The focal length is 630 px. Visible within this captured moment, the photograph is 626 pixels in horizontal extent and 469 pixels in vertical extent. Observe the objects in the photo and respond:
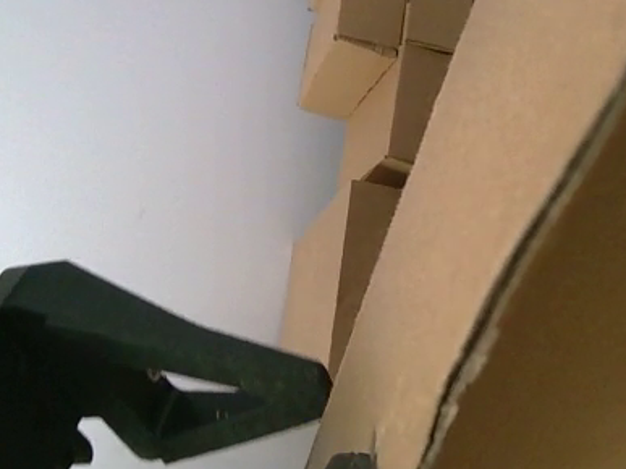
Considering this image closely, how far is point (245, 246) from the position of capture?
727 mm

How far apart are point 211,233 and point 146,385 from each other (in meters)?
0.55

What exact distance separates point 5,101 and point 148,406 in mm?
625

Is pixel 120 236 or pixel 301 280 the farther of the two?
pixel 120 236

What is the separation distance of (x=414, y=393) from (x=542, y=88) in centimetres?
4.0

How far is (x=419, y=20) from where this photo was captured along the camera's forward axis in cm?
48.5

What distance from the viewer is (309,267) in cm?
59.3

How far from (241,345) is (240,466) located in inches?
23.48

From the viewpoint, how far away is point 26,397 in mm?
166

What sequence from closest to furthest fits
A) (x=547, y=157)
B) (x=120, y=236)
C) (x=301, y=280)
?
(x=547, y=157) → (x=301, y=280) → (x=120, y=236)

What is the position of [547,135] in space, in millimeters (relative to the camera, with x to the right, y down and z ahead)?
(24, -10, 64)

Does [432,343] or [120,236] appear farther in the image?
[120,236]

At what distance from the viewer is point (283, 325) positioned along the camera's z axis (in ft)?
2.29

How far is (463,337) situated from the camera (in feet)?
0.23

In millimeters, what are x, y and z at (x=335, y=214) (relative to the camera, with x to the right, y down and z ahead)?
(19, -16, 522)

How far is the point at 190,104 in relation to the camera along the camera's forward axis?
736 millimetres

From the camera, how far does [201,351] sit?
0.15 m

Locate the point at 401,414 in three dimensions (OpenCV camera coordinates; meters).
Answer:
(0.012, 0.024, 0.081)

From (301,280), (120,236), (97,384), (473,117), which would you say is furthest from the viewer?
(120,236)

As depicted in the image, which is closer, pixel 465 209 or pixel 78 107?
pixel 465 209

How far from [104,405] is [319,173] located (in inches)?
23.31

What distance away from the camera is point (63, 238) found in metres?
0.70

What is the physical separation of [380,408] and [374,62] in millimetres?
444
